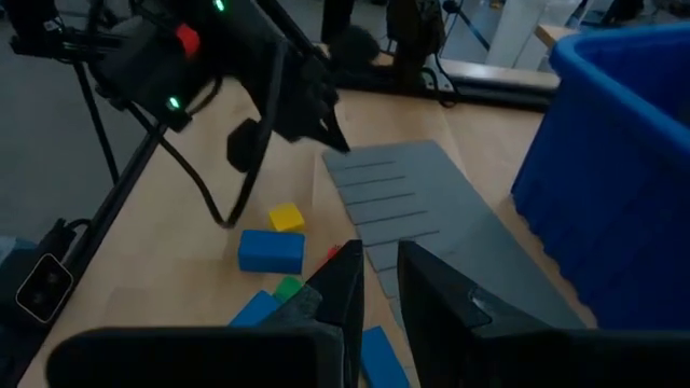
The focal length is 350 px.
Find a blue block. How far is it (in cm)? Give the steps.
Pixel: (272, 249)
Edges: (238, 249), (303, 254)
Span in pixels = √((303 - 238)² + (254 - 249)²) = 65 px
Actual span ≈ 6.0 cm
Distance = focal length · actual span / span in pixels = 350 · 6.0 / 65 = 32.3 cm
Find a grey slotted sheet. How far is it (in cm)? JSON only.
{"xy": [411, 198], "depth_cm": 44.6}
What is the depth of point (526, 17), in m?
2.230
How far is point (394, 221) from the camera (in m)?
0.415
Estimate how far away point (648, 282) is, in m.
0.286
